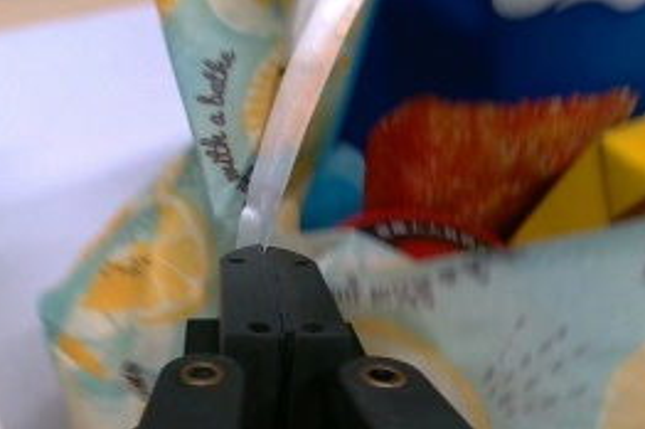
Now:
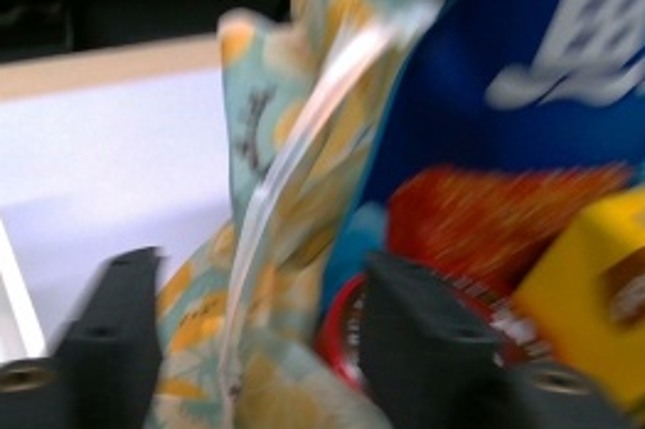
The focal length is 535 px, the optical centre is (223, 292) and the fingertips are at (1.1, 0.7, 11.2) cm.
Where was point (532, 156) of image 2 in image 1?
[538, 78]
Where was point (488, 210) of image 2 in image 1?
[481, 147]
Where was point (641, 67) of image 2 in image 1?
out of view
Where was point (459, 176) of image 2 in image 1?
[449, 107]
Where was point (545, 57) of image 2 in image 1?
out of view
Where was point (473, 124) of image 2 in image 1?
[475, 38]
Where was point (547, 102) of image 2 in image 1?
[569, 6]
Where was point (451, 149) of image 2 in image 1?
[444, 72]
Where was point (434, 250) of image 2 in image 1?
[420, 196]
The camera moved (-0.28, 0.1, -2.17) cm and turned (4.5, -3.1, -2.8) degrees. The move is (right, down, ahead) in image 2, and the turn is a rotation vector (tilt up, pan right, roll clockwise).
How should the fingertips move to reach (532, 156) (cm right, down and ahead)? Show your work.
Same point in image 1: (538, 78)
Lens distortion: small
With the camera's turn undone = (538, 78) rotated by (-4.5, 3.1, 2.8) degrees = (578, 135)
Parallax in x = 578 - 532 = 46 px
Pixels from centre = 578 - 223 = 355 px
Depth = (focal length * move right - pixels from centre * move ahead) / parallax = (535 * (-0.28) - 355 * (-2.17)) / 46 = (-149.8 - (-770.35)) / 46 = 620.55 / 46 = 13.5 cm
Right of the camera = (x - centre x) * depth / focal length = (532 - 223) * 13.5 / 535 = 7.8 cm
Down from the camera = (y - centre y) * depth / focal length = (156 - 292) * 13.5 / 535 = -3.4 cm
Offset = (right, down, depth) - fingertips = (7.8, -3.4, 13.5) - (1.1, 0.7, 11.2) = (6.7, -4.1, 2.3) cm
Between the fingers? no
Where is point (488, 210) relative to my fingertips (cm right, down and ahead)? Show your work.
Same point in image 1: (481, 147)
Lens distortion: small
With the camera's turn undone = (481, 147) rotated by (-4.5, 3.1, 2.8) degrees = (519, 201)
Parallax in x = 519 - 488 = 31 px
Pixels from centre = 519 - 223 = 296 px
Depth = (focal length * move right - pixels from centre * move ahead) / parallax = (535 * (-0.28) - 296 * (-2.17)) / 31 = (-149.8 - (-642.32)) / 31 = 492.52 / 31 = 15.9 cm
Right of the camera = (x - centre x) * depth / focal length = (488 - 223) * 15.9 / 535 = 7.9 cm
Down from the camera = (y - centre y) * depth / focal length = (210 - 292) * 15.9 / 535 = -2.4 cm
Offset = (right, down, depth) - fingertips = (7.9, -2.4, 15.9) - (1.1, 0.7, 11.2) = (6.8, -3.1, 4.7) cm
Between the fingers? no
